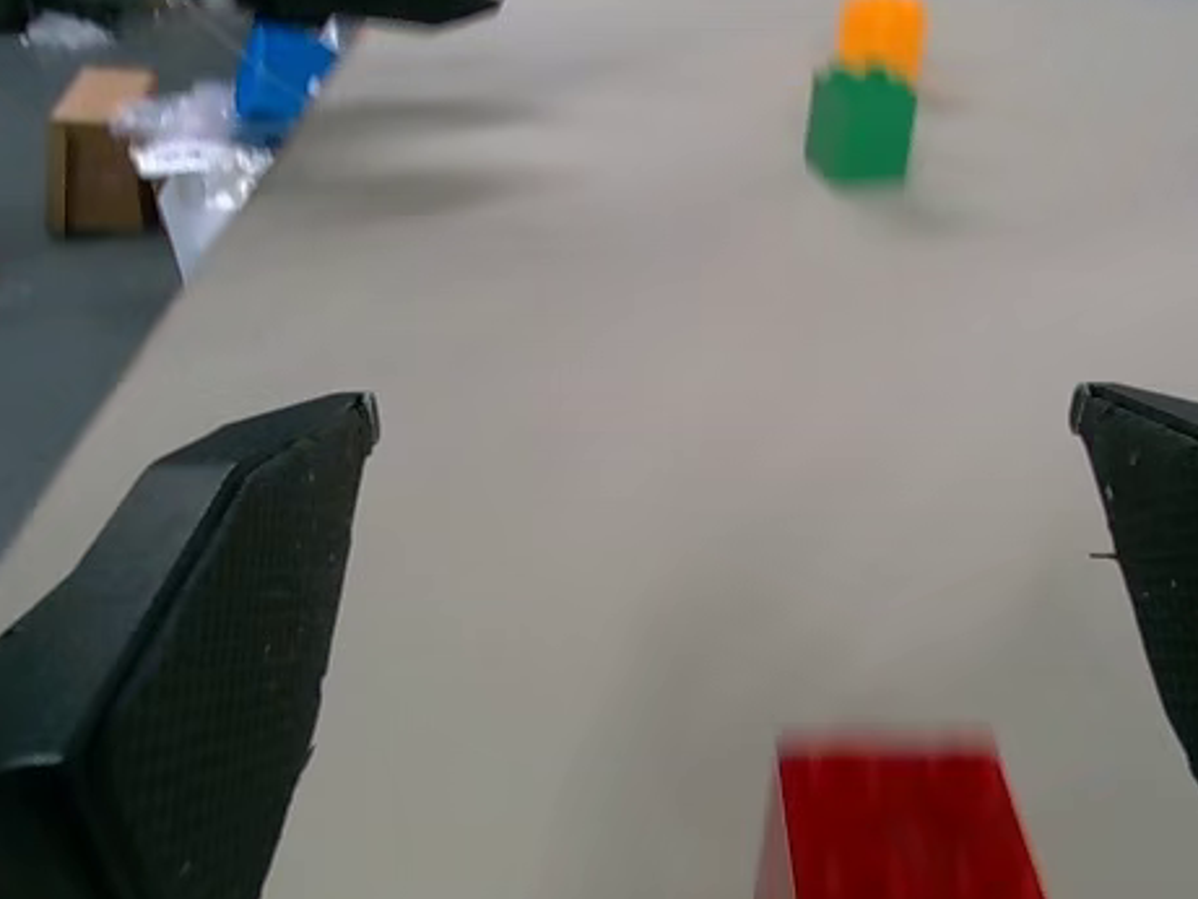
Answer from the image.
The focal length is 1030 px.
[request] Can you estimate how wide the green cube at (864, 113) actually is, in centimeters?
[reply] To fit around the green cube at (864, 113), the fingers should spread 4.2 cm.
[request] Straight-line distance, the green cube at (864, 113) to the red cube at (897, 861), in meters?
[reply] The distance separating the green cube at (864, 113) and the red cube at (897, 861) is roughly 0.311 m.
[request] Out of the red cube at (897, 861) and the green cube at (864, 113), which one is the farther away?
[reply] Ranking the red cube at (897, 861) and the green cube at (864, 113) by depth, the farther comes out as the green cube.
